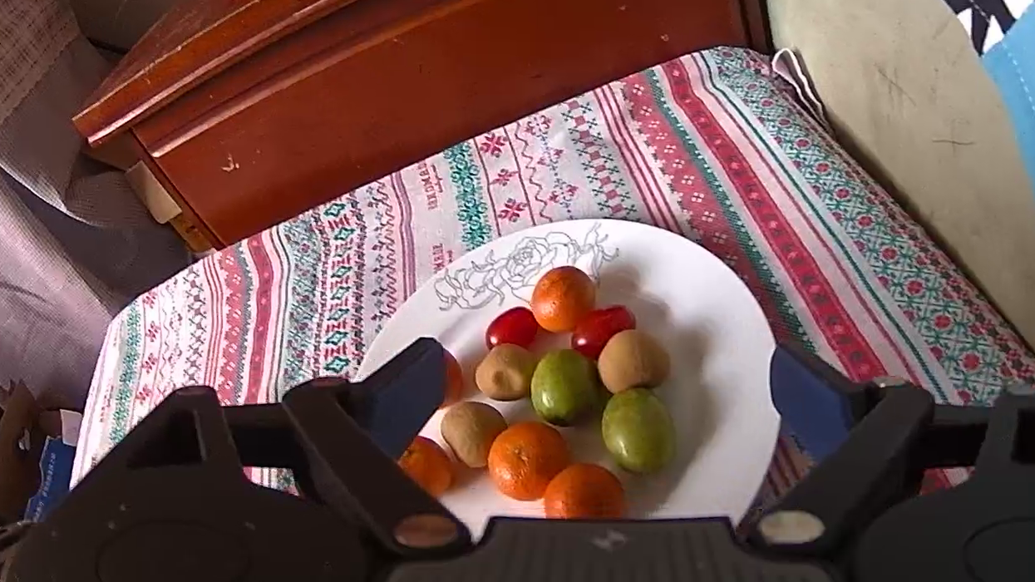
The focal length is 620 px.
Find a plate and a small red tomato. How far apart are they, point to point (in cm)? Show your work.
Plate: pixel (682, 295), depth ≈ 28.1 cm
Small red tomato: pixel (599, 325), depth ≈ 26.6 cm
Difference in the image plane ≈ 3.9 cm
Depth difference = 28.1 - 26.6 = 1.5 cm
Straight-line distance = √(difference in the image plane² + depth difference²) = √(3.9² + 1.5²) = 4.2 cm
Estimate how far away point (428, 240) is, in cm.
36.8
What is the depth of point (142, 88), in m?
0.314
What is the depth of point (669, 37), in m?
0.395
